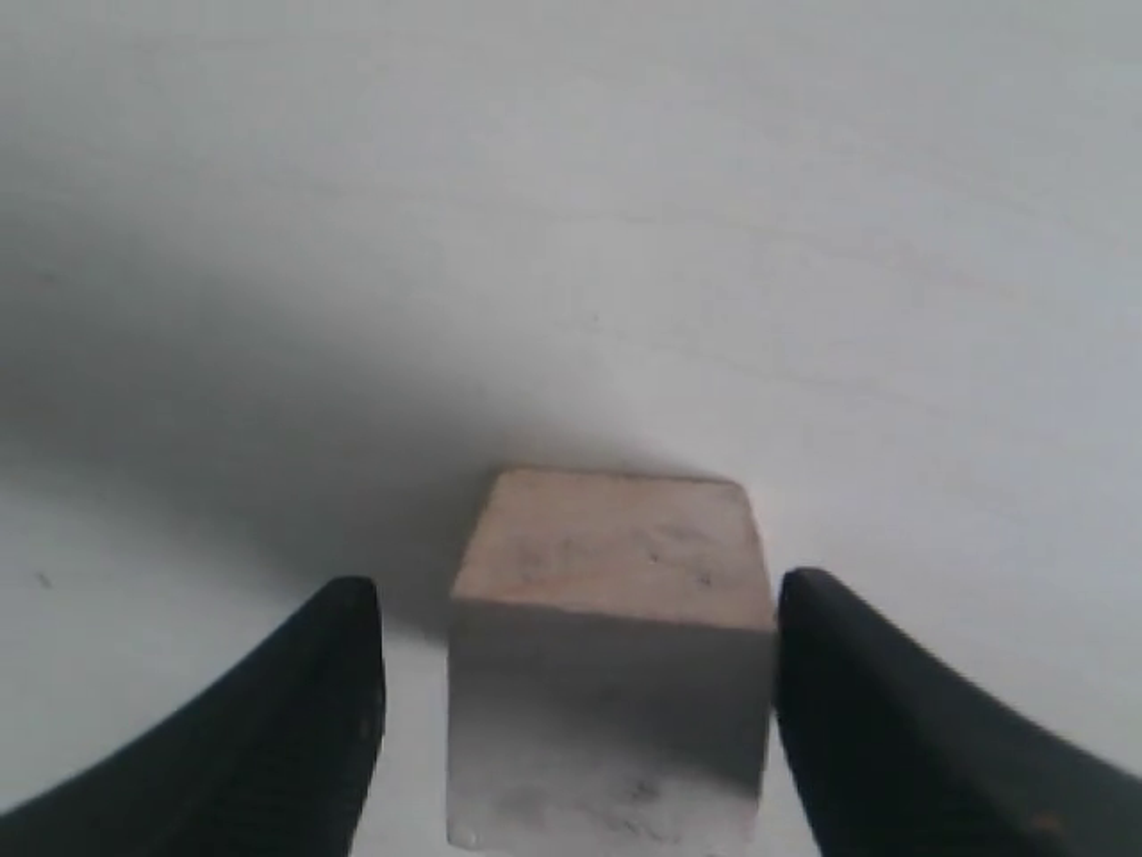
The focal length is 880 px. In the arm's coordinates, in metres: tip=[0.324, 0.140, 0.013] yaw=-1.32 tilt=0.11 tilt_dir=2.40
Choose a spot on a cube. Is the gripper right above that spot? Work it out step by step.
Cube: at (616, 654)
Going straight down, the gripper lands at: (579, 642)
Offset right in the picture ~ 0.005 m
Offset up in the picture ~ 0.009 m
Picture right, in the arm's axes = (cos(yaw), sin(yaw)) = (cos(-1.32), sin(-1.32)) = (0.248, -0.969)
Picture up, in the arm's axes = (-sin(yaw), cos(yaw)) = (0.969, 0.248)
Move = offset right * picture right + offset up * picture up = 0.005 * (0.248, -0.969) + 0.009 * (0.969, 0.248) = (0.010, -0.003) m
Goal = tip + move = (0.324, 0.140) + (0.010, -0.003) = (0.334, 0.137) m
Distance to move = sqrt(0.010**2 + (-0.003)**2) = 0.010 m
Lined up (within 0.02 m)? 0.010 < 0.02, so yes
